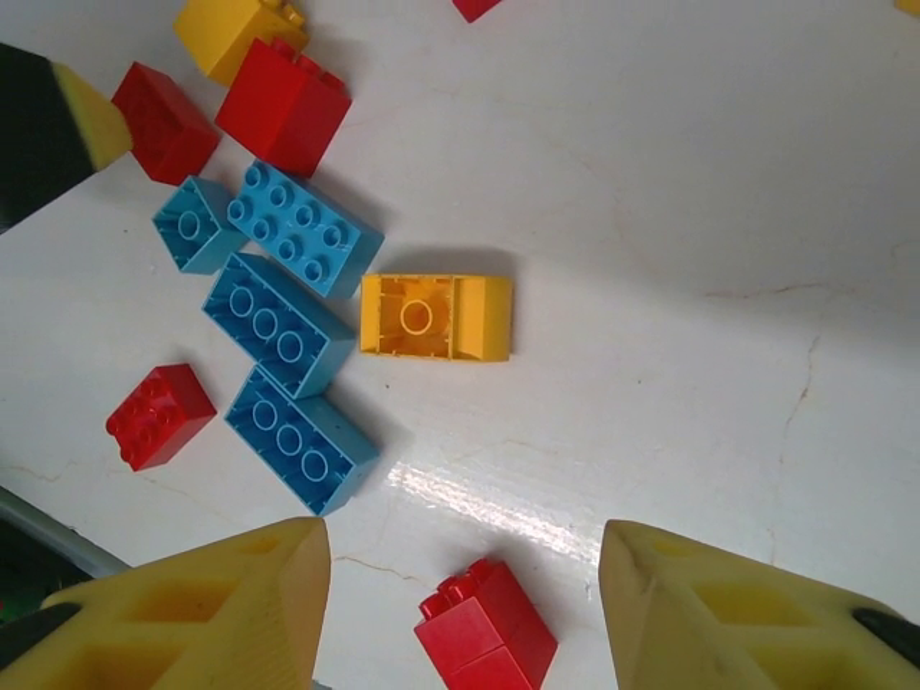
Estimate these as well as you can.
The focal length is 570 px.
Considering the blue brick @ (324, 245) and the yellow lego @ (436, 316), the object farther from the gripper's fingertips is the blue brick.
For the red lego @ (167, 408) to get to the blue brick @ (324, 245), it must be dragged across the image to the right.
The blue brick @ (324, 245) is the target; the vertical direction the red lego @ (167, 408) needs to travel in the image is up.
